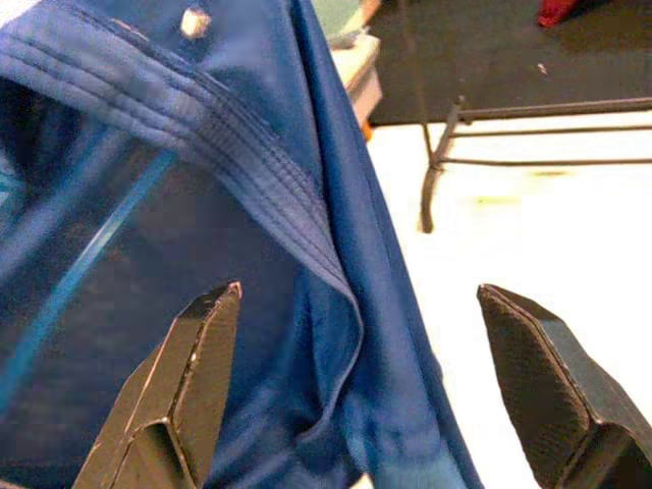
**Question:** In this picture, how far from the camera is the surface at 537,410, in meters? Round it.
**Answer:** 0.08

**Question:** Verify: the surface at 545,171 has smaller depth from the camera than the surface at 513,371. Yes or no?
**Answer:** no

**Question:** Which sits in front relative to the camera, the surface at 191,337 or the surface at 597,264?
**Answer:** surface at 191,337

**Question:** Find the distance between the surface at 155,397 and the camera. I need it in meters. Round it.
**Answer:** 0.07

